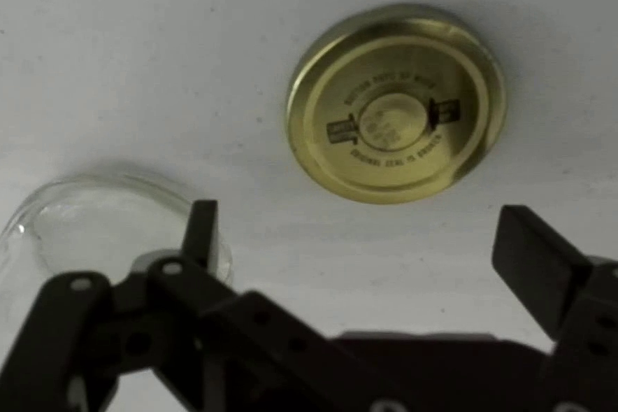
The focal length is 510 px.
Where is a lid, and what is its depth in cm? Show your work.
Position in the image: (395, 110)
Opposite edges: (311, 178), (473, 33)
Span in the image = sqrt((473 - 311)**2 + (178 - 33)**2) = 217 px
True span ~ 6.7 cm
Distance = focal length * true span / span in the image = 510 * 6.7 / 217 = 15.7 cm
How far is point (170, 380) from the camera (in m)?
0.11
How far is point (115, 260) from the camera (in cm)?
20.6
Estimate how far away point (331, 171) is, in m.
0.17
